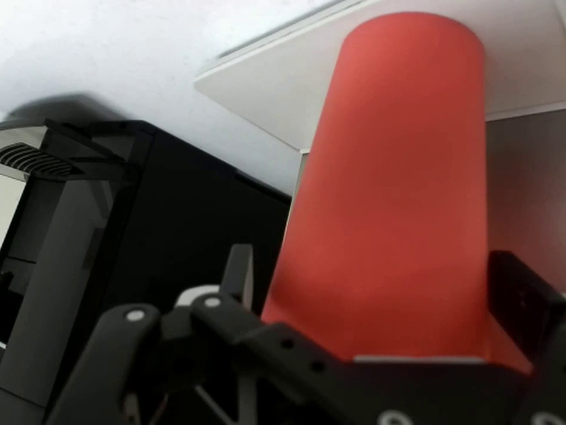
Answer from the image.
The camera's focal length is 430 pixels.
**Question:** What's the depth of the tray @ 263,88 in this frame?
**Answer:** ~23.1 centimeters.

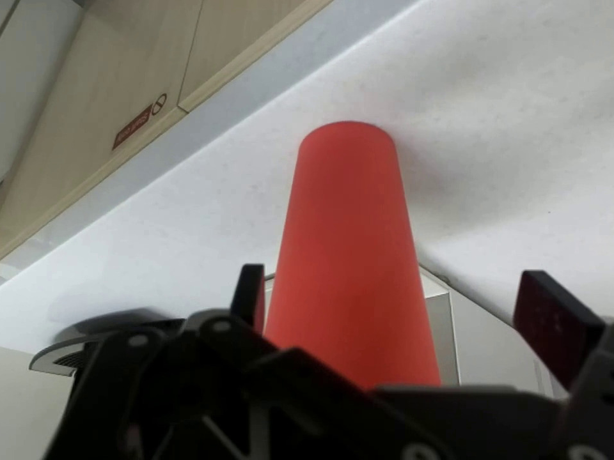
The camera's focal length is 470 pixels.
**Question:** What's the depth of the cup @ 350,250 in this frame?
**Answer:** ~20.8 centimeters.

